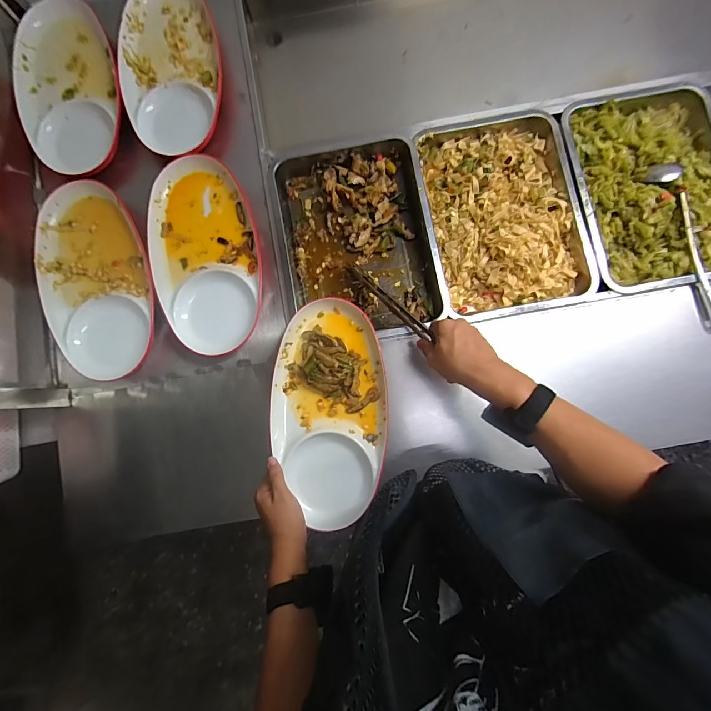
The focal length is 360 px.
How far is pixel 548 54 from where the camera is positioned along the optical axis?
28.22 inches

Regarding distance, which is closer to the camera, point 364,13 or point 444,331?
point 444,331

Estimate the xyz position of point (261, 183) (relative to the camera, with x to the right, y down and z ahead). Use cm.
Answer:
(-16.5, -30.4, 63.7)

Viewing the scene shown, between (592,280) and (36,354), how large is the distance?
95.3cm

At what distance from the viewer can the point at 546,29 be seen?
719mm

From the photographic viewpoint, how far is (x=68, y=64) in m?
0.684

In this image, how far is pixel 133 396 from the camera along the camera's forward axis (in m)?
0.605

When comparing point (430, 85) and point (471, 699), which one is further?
point (430, 85)

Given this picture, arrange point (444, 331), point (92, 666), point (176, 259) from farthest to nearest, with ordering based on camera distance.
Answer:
point (92, 666) → point (176, 259) → point (444, 331)

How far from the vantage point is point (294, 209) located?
0.670 m

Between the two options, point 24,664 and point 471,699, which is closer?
point 471,699

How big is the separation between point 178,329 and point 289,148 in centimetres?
38.0

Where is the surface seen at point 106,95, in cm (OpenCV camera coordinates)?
(-46.0, -48.1, 66.9)

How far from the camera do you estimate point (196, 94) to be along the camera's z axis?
0.649 meters

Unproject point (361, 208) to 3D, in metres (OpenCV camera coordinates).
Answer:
(0.012, -0.267, 0.657)

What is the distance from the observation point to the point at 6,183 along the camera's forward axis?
65.8 centimetres

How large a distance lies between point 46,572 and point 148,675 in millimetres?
591

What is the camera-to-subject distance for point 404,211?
665 mm

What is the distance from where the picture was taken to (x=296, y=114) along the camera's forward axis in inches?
30.68

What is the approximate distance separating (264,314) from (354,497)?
0.332 metres

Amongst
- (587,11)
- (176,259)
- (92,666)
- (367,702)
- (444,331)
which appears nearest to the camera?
(367,702)

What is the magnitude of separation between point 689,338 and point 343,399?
578 mm

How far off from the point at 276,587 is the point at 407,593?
0.653 feet
